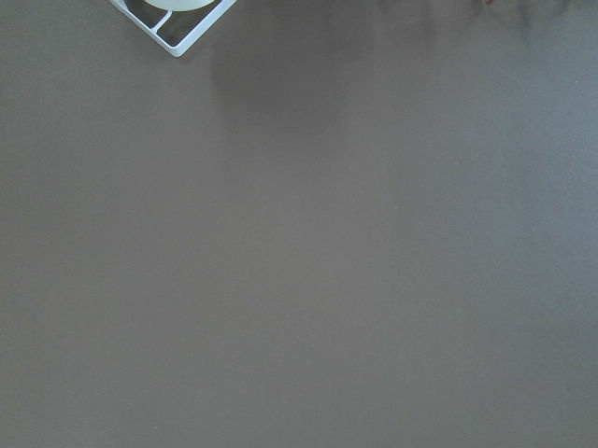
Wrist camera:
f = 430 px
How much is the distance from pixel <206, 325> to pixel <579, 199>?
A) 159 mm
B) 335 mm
B)
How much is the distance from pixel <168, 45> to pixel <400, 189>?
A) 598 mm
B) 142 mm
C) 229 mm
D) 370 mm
C)
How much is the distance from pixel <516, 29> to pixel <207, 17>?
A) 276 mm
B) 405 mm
A)
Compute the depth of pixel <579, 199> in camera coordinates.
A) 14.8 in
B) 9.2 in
A)
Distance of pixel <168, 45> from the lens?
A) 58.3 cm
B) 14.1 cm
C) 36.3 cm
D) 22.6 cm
C)
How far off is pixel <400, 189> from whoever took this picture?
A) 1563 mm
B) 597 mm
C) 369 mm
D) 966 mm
C)
